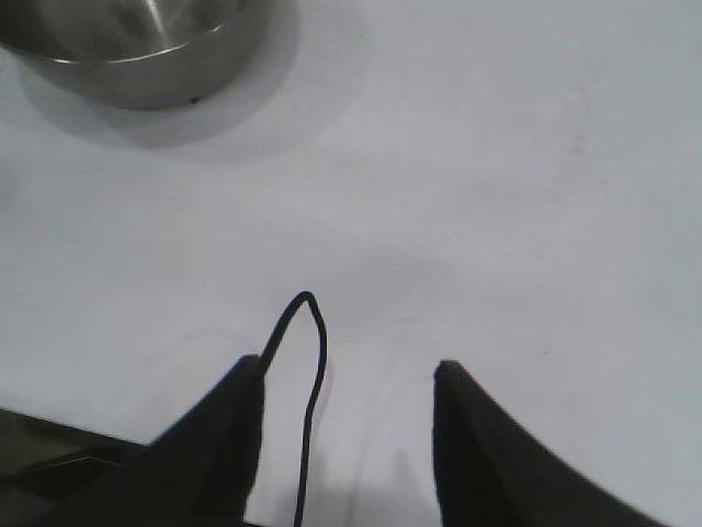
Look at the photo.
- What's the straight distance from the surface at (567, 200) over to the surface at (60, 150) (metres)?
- 0.303 m
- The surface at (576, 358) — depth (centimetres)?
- The surface at (576, 358) sits about 29.5 cm away.
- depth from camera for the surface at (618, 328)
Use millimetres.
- Maybe 303 mm.
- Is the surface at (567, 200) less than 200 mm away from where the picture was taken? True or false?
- False.
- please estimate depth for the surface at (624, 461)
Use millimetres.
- Its depth is about 275 mm.
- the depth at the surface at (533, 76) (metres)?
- About 0.375 m.
